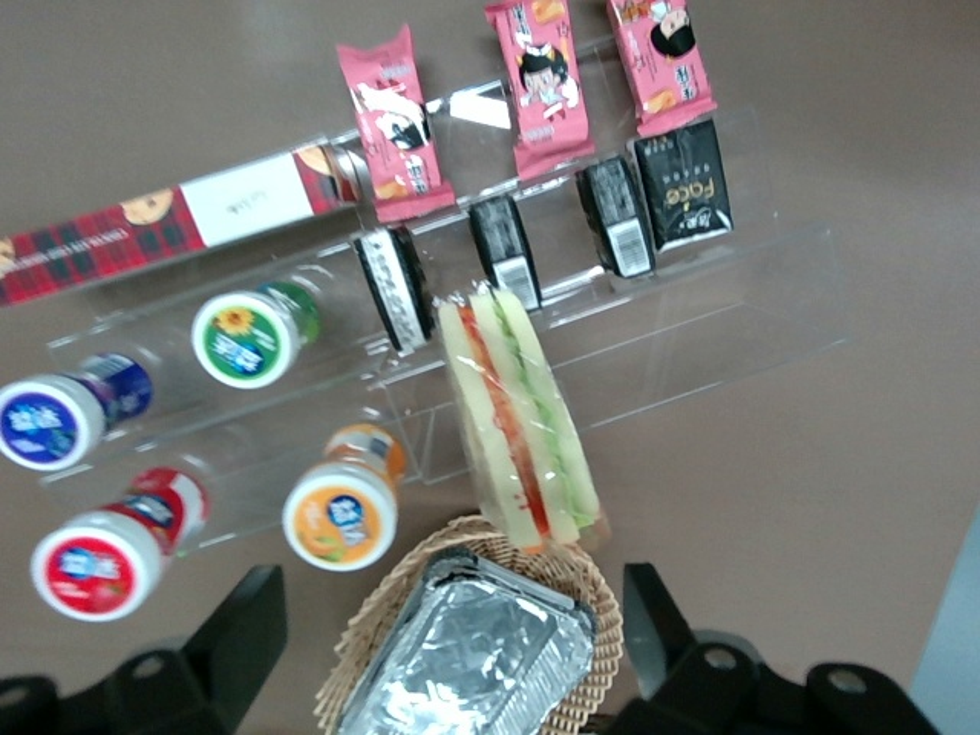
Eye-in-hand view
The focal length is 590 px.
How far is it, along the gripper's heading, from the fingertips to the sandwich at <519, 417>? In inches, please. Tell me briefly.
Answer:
The sandwich at <519, 417>: 6 inches.
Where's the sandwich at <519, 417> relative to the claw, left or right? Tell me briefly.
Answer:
The sandwich at <519, 417>? right.
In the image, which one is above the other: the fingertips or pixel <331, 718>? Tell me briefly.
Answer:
The fingertips appear above pixel <331, 718> in the image.
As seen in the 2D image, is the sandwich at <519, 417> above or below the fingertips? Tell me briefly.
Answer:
In the 2D image, the sandwich at <519, 417> is above the fingertips.
